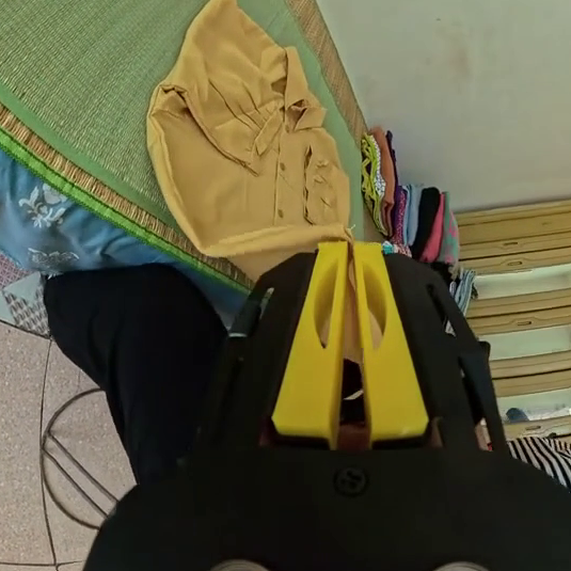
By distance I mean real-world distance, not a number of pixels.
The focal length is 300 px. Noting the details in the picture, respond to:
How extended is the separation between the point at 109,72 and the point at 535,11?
4.737 ft

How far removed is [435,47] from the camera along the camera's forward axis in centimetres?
91.3

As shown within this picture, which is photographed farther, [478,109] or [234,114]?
[478,109]

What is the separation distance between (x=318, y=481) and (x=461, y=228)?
2.378 m

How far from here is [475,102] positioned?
3.674 ft

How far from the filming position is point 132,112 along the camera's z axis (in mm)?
363

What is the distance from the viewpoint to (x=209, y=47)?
46.8cm

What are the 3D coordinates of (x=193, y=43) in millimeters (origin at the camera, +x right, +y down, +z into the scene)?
(-193, -425, 430)

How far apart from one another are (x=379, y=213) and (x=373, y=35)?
82.6cm

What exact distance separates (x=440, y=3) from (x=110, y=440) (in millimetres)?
2083

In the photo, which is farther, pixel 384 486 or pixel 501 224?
pixel 501 224

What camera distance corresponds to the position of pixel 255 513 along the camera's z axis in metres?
0.049

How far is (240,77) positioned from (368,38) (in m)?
0.853

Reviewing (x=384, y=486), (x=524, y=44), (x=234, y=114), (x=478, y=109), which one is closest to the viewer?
(x=384, y=486)

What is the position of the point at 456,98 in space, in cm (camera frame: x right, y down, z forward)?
(81.3, -92.8, 113.7)

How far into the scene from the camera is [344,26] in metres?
0.939

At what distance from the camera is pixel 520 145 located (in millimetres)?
1272

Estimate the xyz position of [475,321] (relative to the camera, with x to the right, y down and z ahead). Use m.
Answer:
(1.290, 0.279, 1.793)

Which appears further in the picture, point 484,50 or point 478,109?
point 478,109

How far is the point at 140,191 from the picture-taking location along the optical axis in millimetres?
383

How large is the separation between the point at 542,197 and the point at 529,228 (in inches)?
11.94

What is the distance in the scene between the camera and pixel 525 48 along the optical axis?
0.738m

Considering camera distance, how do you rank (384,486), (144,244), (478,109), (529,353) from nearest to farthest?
(384,486) < (144,244) < (478,109) < (529,353)
